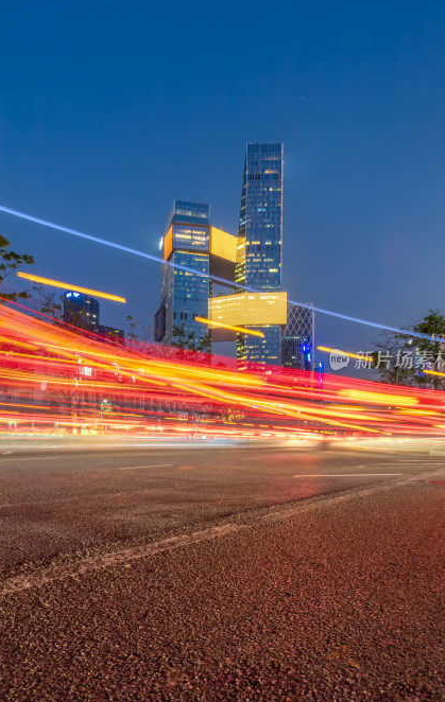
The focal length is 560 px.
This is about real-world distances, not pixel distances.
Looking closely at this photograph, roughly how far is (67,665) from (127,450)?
56.7 feet

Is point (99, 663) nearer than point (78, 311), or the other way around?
point (99, 663)

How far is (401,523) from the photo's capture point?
6457 mm

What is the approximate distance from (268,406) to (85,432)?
23764 millimetres

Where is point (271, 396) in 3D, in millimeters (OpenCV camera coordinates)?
(5331, 4976, 60813)

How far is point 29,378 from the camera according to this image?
34.5m

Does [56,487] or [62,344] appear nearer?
[56,487]

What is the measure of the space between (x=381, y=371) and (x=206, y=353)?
20335 millimetres

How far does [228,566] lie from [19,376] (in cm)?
3201

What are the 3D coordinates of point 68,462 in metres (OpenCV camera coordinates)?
(-3.77, 2.75, 13.59)

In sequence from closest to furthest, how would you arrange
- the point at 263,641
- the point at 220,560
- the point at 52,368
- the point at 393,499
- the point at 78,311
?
1. the point at 263,641
2. the point at 220,560
3. the point at 393,499
4. the point at 52,368
5. the point at 78,311

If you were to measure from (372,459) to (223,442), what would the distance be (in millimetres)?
10747

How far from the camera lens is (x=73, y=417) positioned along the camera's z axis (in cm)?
3392

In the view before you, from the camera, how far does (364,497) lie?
8524mm

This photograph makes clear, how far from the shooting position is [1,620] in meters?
3.11

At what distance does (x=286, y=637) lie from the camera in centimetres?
295

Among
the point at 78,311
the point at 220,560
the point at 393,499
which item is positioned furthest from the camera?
the point at 78,311

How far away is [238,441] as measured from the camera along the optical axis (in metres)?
28.1

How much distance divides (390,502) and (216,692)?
6.39 meters

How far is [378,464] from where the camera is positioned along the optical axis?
49.7 ft

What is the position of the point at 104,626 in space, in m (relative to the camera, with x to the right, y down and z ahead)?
(-0.65, 1.52, 3.05)

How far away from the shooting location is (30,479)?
9.90 metres
